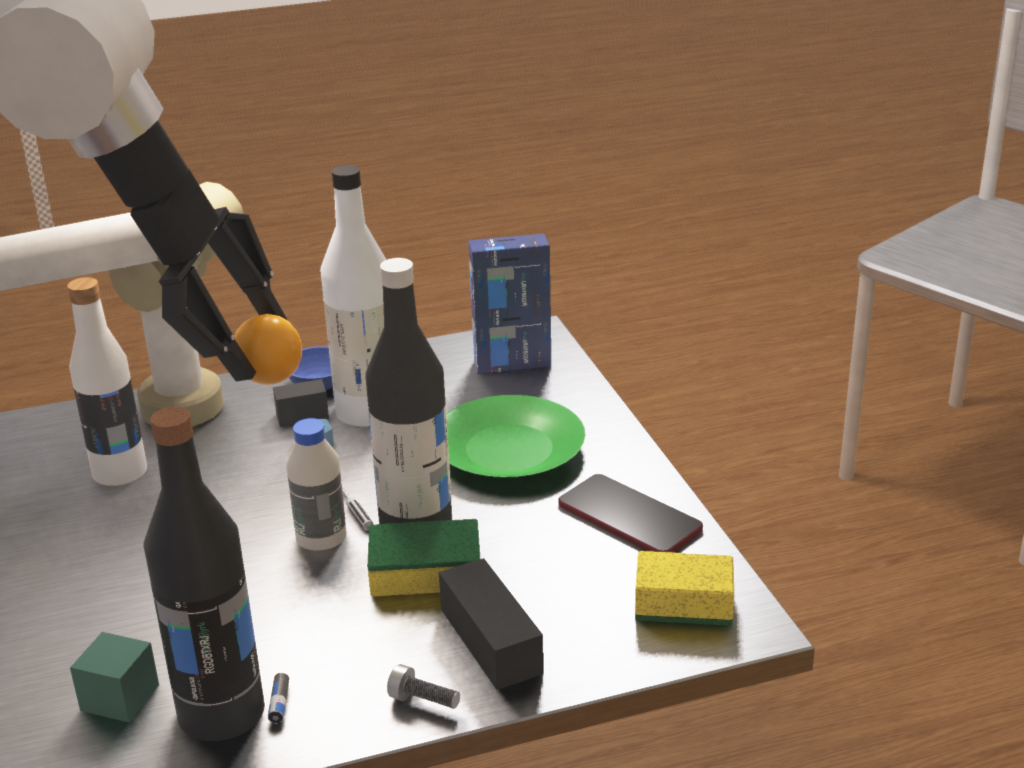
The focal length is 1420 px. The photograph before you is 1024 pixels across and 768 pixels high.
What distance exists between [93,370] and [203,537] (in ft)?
1.428

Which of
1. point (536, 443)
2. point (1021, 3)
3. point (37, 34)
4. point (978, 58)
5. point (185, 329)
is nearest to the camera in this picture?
point (37, 34)

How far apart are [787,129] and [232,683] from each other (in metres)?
3.522

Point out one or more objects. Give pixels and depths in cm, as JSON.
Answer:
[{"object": "plate", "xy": [512, 435], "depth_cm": 161.3}]

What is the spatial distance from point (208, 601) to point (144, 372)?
2106 mm

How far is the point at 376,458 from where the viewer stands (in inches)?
55.15

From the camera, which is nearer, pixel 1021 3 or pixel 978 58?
pixel 1021 3

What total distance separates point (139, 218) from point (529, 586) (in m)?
0.519

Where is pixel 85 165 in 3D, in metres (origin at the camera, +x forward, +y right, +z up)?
(4.274, -1.285, 0.658)

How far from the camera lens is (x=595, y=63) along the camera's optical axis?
500.2 cm

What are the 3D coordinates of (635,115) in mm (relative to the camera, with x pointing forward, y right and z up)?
(4522, 394, 856)

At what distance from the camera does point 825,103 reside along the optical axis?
4571 mm

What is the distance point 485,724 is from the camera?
3.997ft

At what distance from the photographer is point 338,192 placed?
152.9 centimetres

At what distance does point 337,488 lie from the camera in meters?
1.421

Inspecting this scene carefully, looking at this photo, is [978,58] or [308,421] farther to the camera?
[978,58]

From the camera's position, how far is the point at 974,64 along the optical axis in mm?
4874

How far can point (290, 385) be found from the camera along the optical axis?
5.446ft
